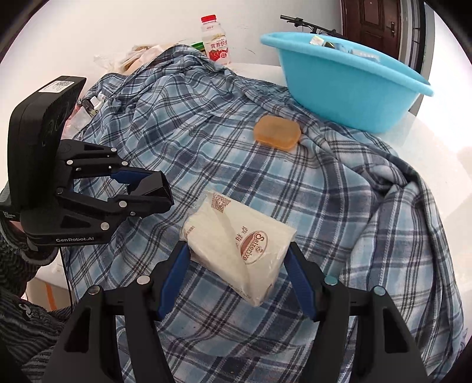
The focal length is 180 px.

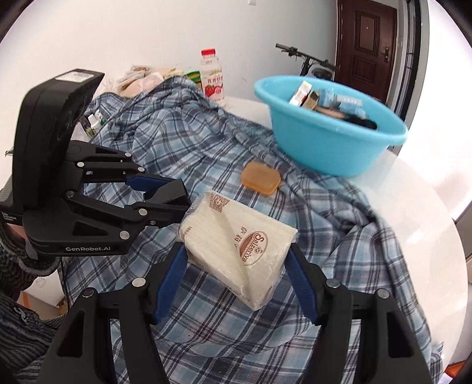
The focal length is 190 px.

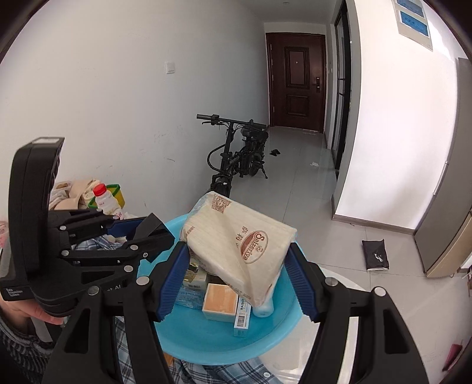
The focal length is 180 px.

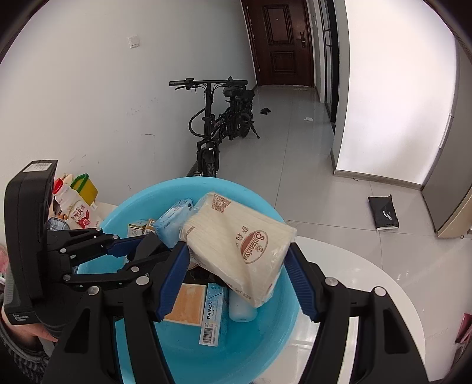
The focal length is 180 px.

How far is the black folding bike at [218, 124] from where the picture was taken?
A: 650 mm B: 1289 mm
B
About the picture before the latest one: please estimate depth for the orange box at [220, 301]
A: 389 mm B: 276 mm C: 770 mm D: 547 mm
B
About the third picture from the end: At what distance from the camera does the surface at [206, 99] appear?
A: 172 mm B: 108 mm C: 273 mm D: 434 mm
D
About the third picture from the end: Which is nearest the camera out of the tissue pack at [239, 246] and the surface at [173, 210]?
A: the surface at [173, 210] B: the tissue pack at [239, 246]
B
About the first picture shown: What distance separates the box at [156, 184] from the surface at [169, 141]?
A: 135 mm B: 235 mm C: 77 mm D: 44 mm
A
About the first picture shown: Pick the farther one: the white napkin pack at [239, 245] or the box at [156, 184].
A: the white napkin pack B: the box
B
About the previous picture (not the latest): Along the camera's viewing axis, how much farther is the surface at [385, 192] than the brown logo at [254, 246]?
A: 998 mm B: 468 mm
A
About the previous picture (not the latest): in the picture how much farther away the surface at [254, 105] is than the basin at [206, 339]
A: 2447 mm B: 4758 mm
A
